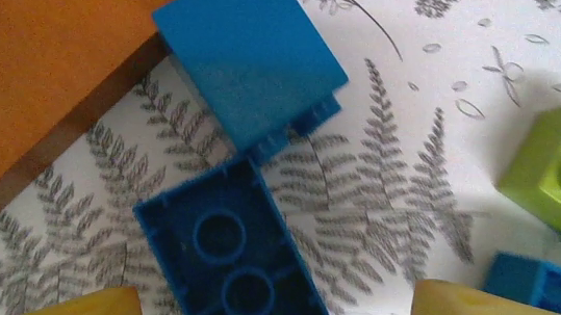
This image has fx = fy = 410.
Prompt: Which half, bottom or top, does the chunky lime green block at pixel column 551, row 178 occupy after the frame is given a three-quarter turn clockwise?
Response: top

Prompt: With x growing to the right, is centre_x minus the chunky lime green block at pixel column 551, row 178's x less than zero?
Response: yes

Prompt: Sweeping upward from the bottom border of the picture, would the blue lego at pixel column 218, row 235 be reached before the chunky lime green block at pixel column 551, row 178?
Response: yes

